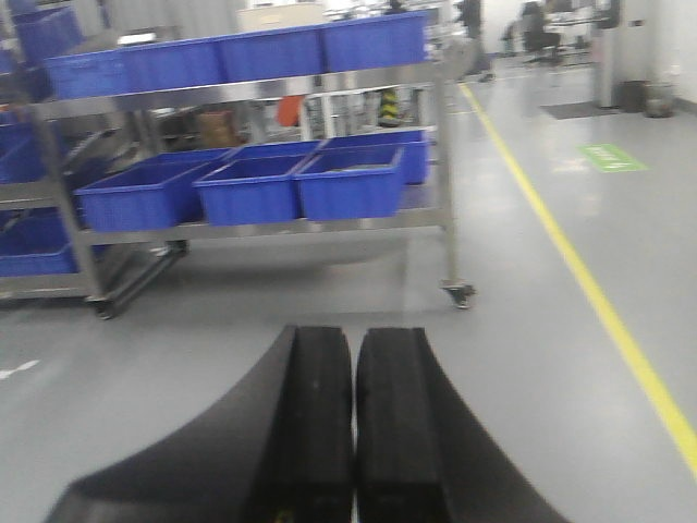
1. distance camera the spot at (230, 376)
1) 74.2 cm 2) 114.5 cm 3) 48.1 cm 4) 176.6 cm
4) 176.6 cm
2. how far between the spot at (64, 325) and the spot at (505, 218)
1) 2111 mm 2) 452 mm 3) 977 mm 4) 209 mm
1) 2111 mm
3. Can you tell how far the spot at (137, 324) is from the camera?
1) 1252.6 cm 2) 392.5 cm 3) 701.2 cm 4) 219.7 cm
4) 219.7 cm
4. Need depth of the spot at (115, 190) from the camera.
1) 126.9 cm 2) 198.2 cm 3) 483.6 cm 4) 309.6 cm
2) 198.2 cm
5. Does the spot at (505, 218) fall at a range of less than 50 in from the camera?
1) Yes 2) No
2) No
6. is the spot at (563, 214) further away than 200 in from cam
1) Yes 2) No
2) No
